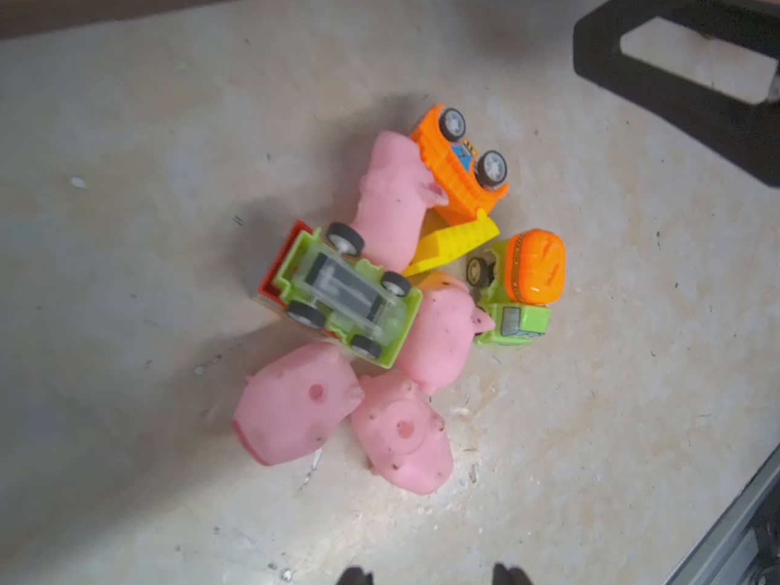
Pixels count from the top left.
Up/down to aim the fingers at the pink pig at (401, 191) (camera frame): up
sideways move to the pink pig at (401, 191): left 0.5 centimeters
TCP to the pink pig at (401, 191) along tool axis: 8.7 centimeters
